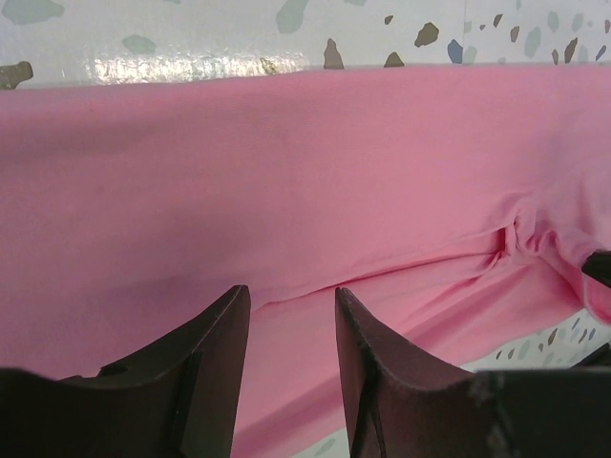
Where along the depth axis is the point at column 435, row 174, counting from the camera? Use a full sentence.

The scene depth at the point at column 435, row 174 is 9.4in.

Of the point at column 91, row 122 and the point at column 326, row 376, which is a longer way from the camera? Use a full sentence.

For the point at column 91, row 122 versus the point at column 326, row 376, the deeper object is the point at column 326, row 376.

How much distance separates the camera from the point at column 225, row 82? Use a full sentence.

The point at column 225, row 82 sits 6.4in from the camera.

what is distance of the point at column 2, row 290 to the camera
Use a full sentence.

Judging by eye, the point at column 2, row 290 is 5.5in from the camera.

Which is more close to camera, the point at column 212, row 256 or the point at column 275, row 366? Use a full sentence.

Comparing the point at column 212, row 256 and the point at column 275, row 366, the smaller distance from the camera belongs to the point at column 212, row 256.

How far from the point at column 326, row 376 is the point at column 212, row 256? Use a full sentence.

Measured point to point, the point at column 212, row 256 and the point at column 326, row 376 are 4.5in apart.

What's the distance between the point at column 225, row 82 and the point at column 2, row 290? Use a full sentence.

Measured point to point, the point at column 225, row 82 and the point at column 2, row 290 are 4.8in apart.

